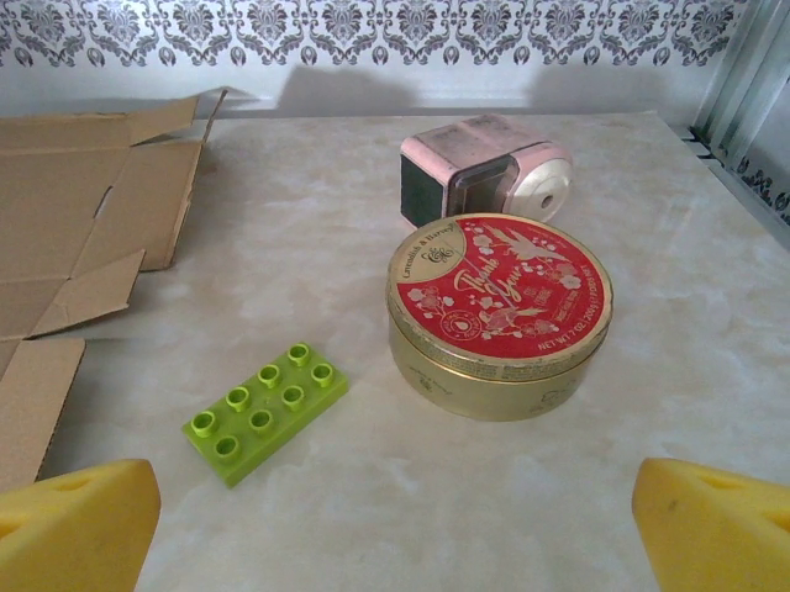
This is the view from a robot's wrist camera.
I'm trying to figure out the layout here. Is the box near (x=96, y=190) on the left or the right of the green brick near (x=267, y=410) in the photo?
left
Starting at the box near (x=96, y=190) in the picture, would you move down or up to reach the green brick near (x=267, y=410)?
down
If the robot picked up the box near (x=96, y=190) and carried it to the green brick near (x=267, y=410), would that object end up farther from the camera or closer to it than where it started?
closer
